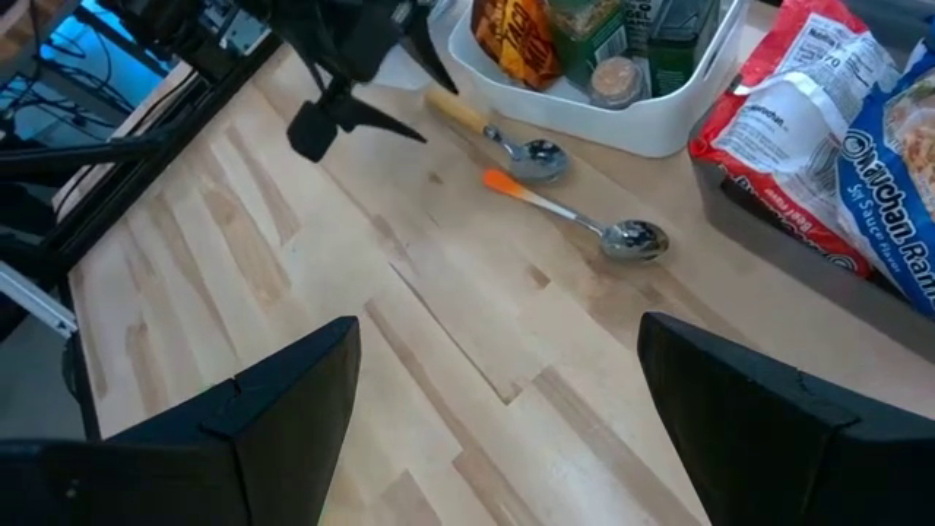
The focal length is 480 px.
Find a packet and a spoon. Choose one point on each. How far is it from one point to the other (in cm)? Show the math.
Packet: pixel (775, 130), depth: about 24.8 cm
Spoon: pixel (634, 240), depth: about 32.2 cm
Gap in the image plane: about 7.3 cm
Depth gap = 32.2 - 24.8 = 7.4 cm
Total distance = sqrt(gap in the image plane^2 + depth gap^2) = sqrt(7.3^2 + 7.4^2) = 10.4 cm
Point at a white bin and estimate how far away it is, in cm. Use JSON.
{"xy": [647, 130], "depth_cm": 32.5}
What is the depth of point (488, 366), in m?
0.356
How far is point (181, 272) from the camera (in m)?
0.549
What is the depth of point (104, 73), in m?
1.553
